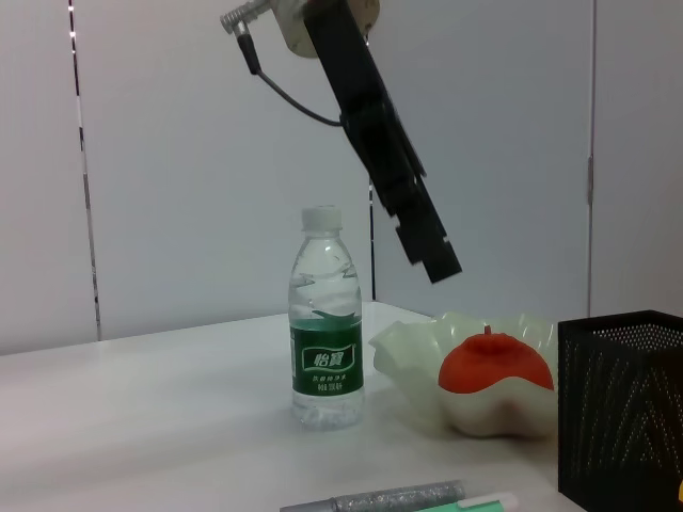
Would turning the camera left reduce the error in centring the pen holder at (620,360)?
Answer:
no
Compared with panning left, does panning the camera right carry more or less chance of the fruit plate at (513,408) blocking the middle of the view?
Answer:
more
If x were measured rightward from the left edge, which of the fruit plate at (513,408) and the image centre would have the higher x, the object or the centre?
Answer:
the object
